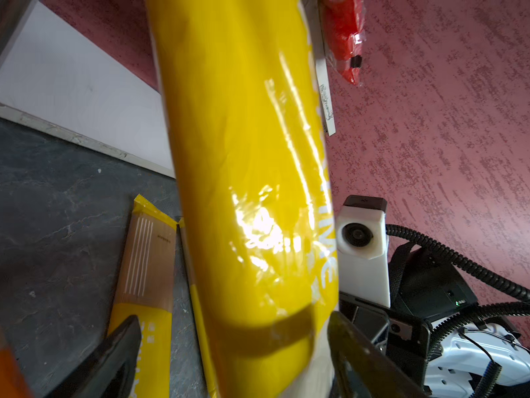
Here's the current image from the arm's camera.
**For the hand to aim right at the yellow spaghetti pack seen at (239, 87), up or down according to its camera?
1: down
2: up**
2

**For the hand to aim right at the red spaghetti pack seen at (343, 18), up or down according to its camera?
1: down
2: up**
2

**Is the target, the red spaghetti pack seen at (343, 18), left or right of where the fingers are?
1: left
2: right**
2

